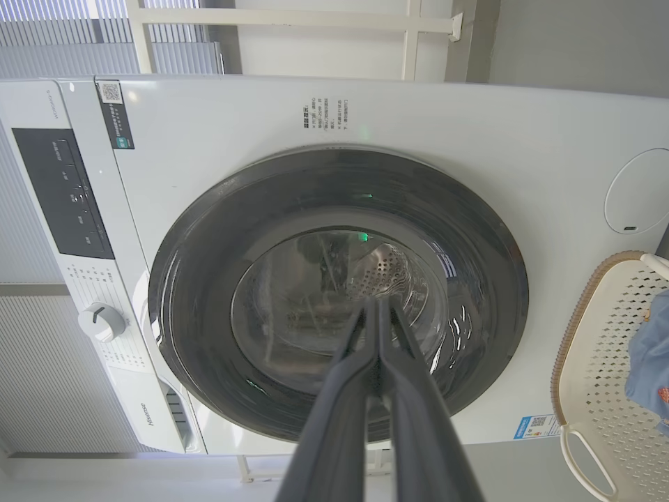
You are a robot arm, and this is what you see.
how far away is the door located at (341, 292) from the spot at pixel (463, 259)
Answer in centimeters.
18.3 cm
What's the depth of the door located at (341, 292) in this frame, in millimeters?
492 mm
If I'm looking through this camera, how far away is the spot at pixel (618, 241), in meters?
0.395 m
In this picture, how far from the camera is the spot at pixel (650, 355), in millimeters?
322 mm
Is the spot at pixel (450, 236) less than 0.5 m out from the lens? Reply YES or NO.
YES
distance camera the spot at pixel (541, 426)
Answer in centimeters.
55.8 cm
